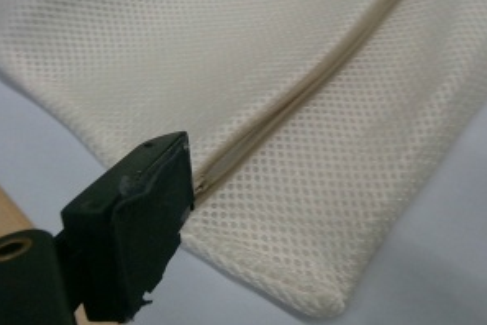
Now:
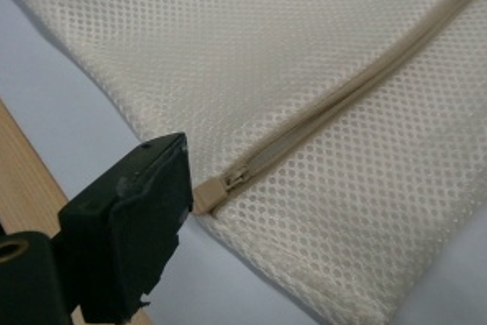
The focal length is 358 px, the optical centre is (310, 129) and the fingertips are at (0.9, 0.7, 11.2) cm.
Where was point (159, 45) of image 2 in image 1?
[116, 76]
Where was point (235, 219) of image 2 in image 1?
[198, 226]
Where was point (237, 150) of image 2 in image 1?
[195, 163]
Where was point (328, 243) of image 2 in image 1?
[287, 237]
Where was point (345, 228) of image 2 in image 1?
[301, 221]
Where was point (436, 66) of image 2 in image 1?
[374, 62]
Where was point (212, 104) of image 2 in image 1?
[169, 124]
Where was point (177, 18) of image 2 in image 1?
[131, 49]
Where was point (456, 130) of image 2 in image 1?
[395, 118]
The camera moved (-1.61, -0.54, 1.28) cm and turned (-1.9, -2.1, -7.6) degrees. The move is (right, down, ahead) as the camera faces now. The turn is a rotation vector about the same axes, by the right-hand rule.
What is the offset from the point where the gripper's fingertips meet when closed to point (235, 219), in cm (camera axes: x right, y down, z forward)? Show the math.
Same point in image 1: (198, 226)
Lens distortion: small
Corrected for the turn = (198, 226) rotated by (1.9, 2.1, 7.6) degrees = (202, 198)
Disparity in x = 202 - 235 = -33 px
Pixels from centre = 202 - 310 = -108 px
Depth = (focal length × move right - pixels from centre × move ahead) / disparity = (358 × (-1.61) - (-108) × 1.28) / (-33) = (-576.38 - (-138.24)) / (-33) = -438.14 / (-33) = 13.3 cm
Right of the camera = (x - centre x) × depth / focal length = (235 - 310) × 13.3 / 358 = -2.8 cm
Down from the camera = (y - centre y) × depth / focal length = (219 - 129) × 13.3 / 358 = 3.3 cm
From the fingertips = (right, down, depth) - fingertips = (-2.8, 3.3, 13.3) - (0.9, 0.7, 11.2) = (-3.7, 2.6, 2.1) cm
Between the fingers? no
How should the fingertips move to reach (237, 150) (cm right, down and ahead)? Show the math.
Same point in image 1: (195, 163)
Lens distortion: small
Corrected for the turn = (195, 163) rotated by (1.9, 2.1, 7.6) degrees = (207, 136)
Disparity in x = 207 - 237 = -30 px
Pixels from centre = 207 - 310 = -103 px
Depth = (focal length × move right - pixels from centre × move ahead) / disparity = (358 × (-1.61) - (-103) × 1.28) / (-30) = (-576.38 - (-131.84)) / (-30) = -444.54 / (-30) = 14.8 cm
Right of the camera = (x - centre x) × depth / focal length = (237 - 310) × 14.8 / 358 = -3.0 cm
Down from the camera = (y - centre y) × depth / focal length = (150 - 129) × 14.8 / 358 = 0.9 cm
From the fingertips = (right, down, depth) - fingertips = (-3.0, 0.9, 14.8) - (0.9, 0.7, 11.2) = (-3.9, 0.2, 3.6) cm
Between the fingers? no
